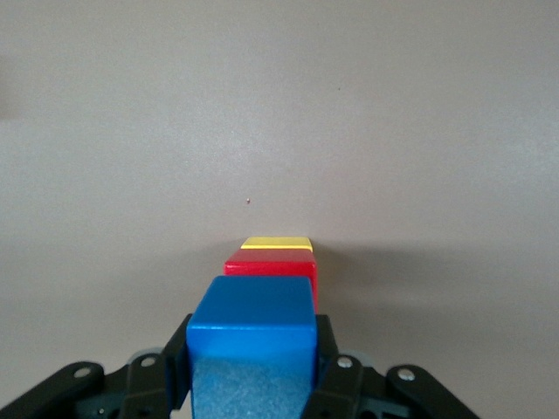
Question: Compute the depth of pixel [445, 99] in camera coordinates.
Answer: Approx. 26.5 centimeters

Question: pixel [217, 375] or pixel [374, 202] nearer to camera
Answer: Pixel [217, 375]

Question: Let me know the depth of pixel [483, 178].
Answer: Approx. 26.7 centimeters

Question: So is pixel [320, 122] further from the camera than 35 centimeters, would you say? (yes/no)
Answer: No

Question: Tell me the distance from the viewpoint to pixel [31, 71].
Answer: Approx. 27.7 centimeters

